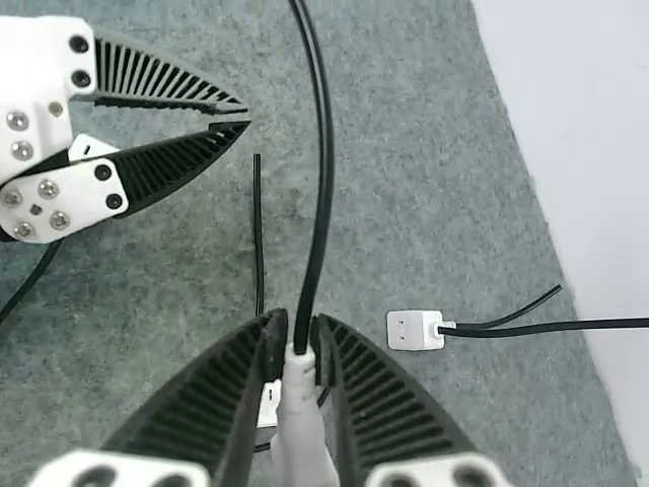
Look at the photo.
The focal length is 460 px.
Need to know if the spot at (139, 391) is further from the camera than the spot at (139, 193). Yes or no?
Yes
What's the distance between the spot at (97, 63) and the spot at (139, 391)? Give it in cm.
20.8 centimeters
What's the depth to the spot at (444, 198)? Give it in cm.
42.0 centimeters
How far does the spot at (554, 26) sit from the spot at (444, 198)? Give it in cm.
18.1 centimeters
At what distance from the camera does the spot at (509, 152) appear? Give it in cm.
46.6 centimeters
